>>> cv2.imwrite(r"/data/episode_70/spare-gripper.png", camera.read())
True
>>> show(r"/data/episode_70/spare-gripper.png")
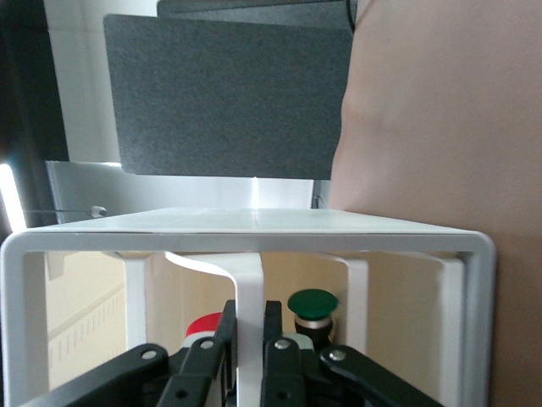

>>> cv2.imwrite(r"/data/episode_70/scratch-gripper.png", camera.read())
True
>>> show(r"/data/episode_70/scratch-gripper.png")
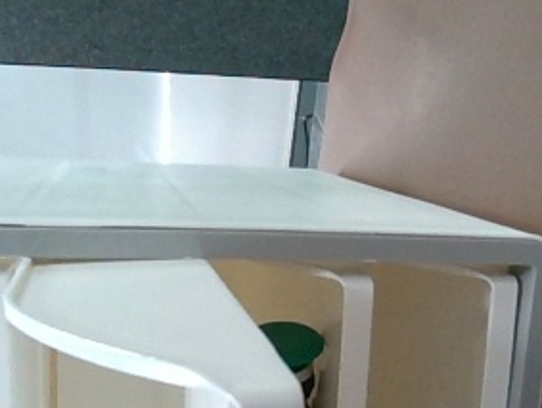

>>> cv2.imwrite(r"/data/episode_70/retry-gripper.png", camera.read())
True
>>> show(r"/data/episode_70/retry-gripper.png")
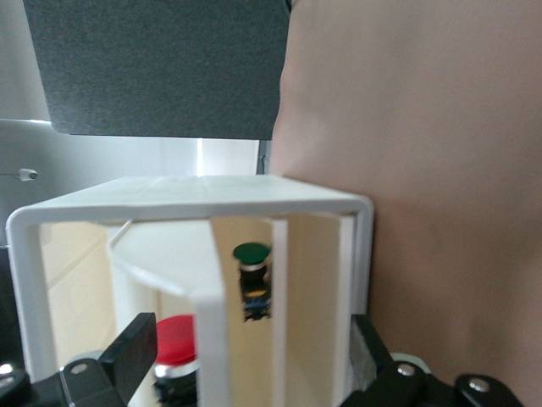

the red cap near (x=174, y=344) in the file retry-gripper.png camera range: 0.177 m
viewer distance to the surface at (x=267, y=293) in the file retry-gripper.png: 0.336 m
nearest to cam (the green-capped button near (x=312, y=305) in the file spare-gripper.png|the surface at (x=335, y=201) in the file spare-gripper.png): the green-capped button near (x=312, y=305) in the file spare-gripper.png
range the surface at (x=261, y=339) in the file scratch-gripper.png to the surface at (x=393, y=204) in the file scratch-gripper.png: 0.218 m
